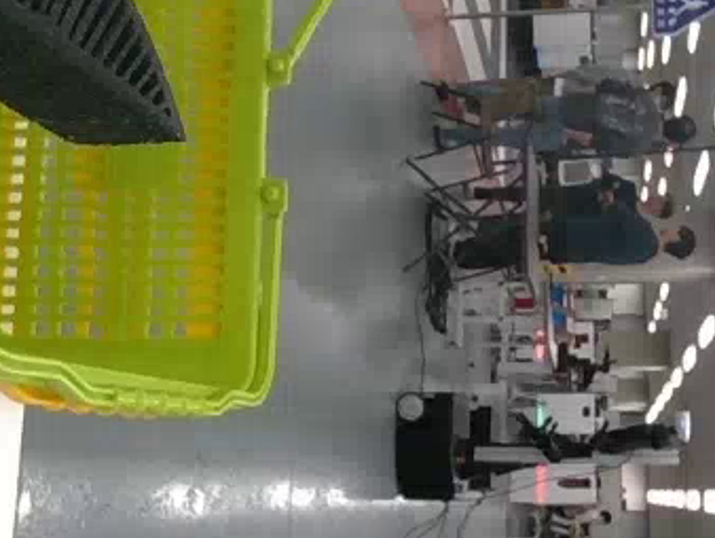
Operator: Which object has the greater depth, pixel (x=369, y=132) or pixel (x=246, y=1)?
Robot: Pixel (x=369, y=132)
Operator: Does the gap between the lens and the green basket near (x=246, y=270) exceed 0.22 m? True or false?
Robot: True
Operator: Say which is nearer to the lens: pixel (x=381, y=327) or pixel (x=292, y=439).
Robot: Pixel (x=292, y=439)
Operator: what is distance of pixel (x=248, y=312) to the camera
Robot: Approximately 0.52 m
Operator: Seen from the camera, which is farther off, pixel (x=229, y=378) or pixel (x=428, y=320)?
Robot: Pixel (x=428, y=320)
